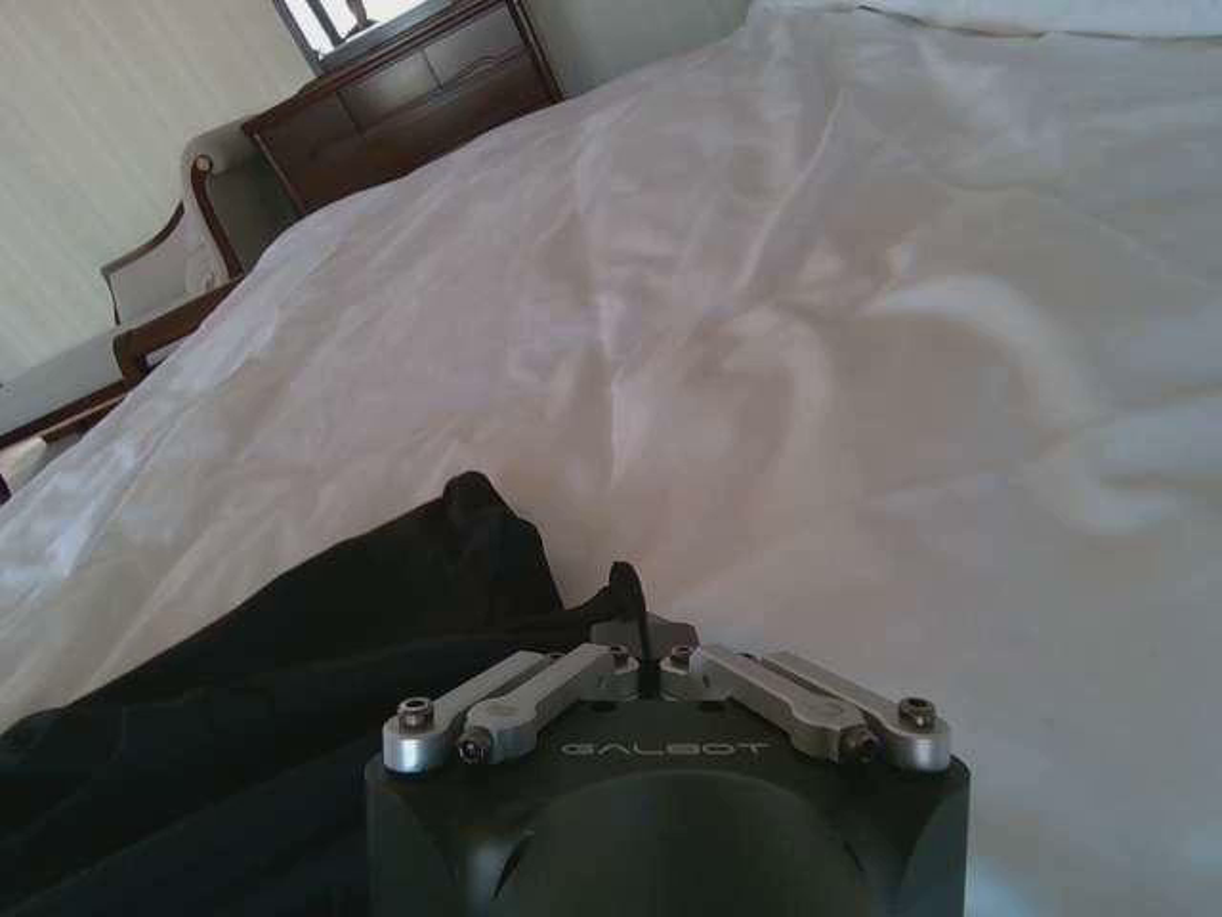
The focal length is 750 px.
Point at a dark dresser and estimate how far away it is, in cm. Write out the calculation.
Pixel: (464, 71)
Opposite edges: (270, 160), (533, 35)
Size in the image = sqrt((533 - 270)**2 + (160 - 35)**2) = 291 px
Actual size ~ 112.3 cm
Depth = focal length * actual size / size in the image = 750 * 112.3 / 291 = 289.4 cm
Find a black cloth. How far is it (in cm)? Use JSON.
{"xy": [193, 788], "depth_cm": 23.7}
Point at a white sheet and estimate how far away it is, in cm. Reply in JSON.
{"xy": [821, 323], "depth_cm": 36.1}
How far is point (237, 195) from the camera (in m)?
2.886
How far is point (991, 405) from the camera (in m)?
0.269
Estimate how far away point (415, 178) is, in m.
1.333
